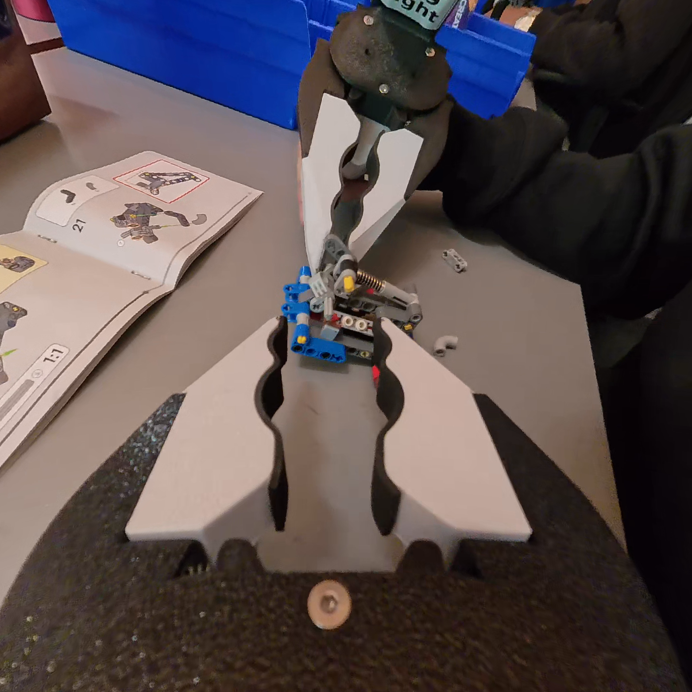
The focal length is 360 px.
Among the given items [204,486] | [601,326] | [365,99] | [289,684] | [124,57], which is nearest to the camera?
[289,684]

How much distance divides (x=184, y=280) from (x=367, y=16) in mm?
189

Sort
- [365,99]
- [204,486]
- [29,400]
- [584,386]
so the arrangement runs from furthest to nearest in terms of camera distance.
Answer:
[584,386], [365,99], [29,400], [204,486]

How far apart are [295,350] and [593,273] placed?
288 millimetres

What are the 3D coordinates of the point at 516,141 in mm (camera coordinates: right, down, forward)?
(133, -160, 293)

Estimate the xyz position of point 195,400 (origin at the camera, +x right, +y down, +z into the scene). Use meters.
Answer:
(-0.039, 0.014, 0.090)

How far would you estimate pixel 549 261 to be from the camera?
1.086 feet

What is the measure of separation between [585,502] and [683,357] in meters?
0.209

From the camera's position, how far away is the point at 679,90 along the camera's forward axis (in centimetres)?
84.3

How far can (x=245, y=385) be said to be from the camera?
0.096 m

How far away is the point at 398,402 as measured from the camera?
9.7 centimetres

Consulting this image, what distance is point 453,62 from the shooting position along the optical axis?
1.870 feet

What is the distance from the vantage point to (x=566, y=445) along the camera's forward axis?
21.6cm

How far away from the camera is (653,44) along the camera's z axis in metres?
0.756

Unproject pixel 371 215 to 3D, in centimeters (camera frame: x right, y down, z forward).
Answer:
(1.3, -7.3, 20.5)

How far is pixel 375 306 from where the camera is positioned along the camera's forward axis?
200 millimetres

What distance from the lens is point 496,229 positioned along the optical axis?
341 mm

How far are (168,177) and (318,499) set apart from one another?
26.8cm

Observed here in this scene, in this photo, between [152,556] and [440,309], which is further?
[440,309]

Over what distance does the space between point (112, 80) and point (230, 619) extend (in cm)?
49.9

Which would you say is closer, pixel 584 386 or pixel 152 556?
pixel 152 556

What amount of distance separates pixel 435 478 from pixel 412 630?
0.030m

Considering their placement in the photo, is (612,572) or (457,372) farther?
(457,372)
